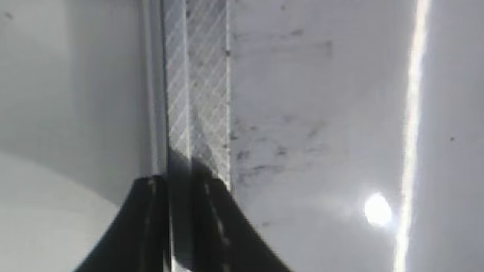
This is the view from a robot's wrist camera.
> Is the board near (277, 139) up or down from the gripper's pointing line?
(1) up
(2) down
1
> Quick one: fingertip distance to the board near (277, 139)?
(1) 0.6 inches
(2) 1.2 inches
2
